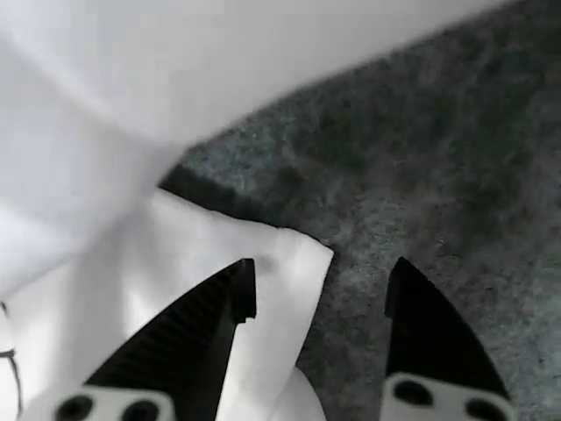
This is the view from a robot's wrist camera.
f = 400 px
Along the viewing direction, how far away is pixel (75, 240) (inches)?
Roughly 5.3 inches.

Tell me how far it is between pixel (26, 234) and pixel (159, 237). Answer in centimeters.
Looks like 4.5 centimeters.

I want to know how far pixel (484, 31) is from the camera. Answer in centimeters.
The camera is 10.2 centimeters from pixel (484, 31).

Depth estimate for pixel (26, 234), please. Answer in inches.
Close to 5.3 inches.

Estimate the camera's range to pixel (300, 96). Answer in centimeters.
Maybe 11.0 centimeters.

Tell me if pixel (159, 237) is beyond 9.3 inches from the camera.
No.

